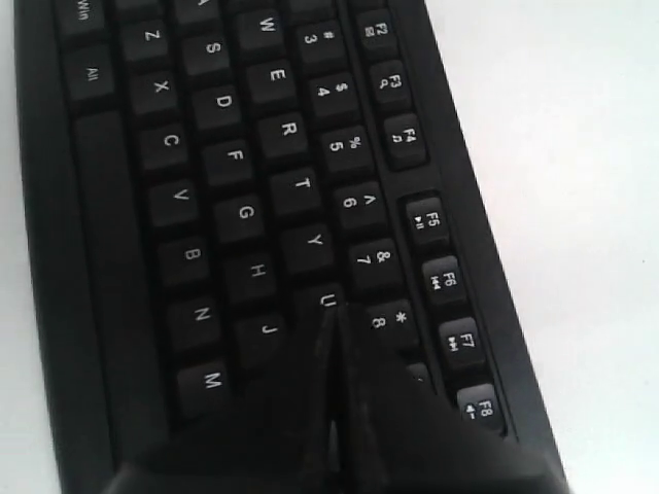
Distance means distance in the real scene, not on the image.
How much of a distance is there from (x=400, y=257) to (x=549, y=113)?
83mm

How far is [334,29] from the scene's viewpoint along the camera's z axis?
0.558ft

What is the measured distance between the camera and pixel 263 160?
0.162 m

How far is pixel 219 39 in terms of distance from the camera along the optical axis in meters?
0.170

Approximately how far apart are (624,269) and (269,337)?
0.408ft

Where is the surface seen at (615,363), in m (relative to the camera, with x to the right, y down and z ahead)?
(0.096, 0.046, 0.172)

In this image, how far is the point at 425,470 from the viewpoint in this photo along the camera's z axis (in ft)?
0.174

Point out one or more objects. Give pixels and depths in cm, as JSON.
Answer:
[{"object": "keyboard", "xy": [236, 155], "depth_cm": 16.2}]

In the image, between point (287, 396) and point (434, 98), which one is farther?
point (434, 98)

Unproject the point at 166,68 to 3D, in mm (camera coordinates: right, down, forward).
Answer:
(-54, -52, 169)

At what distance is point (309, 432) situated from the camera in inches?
2.51

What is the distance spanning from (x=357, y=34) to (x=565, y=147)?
0.280 feet

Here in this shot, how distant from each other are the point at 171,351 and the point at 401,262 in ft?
0.242

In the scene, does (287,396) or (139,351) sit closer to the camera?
(287,396)

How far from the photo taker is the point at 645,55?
0.192m

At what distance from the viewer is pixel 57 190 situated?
16.4 cm

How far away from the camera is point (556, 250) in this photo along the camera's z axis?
0.585 feet

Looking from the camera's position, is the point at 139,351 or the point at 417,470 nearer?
the point at 417,470
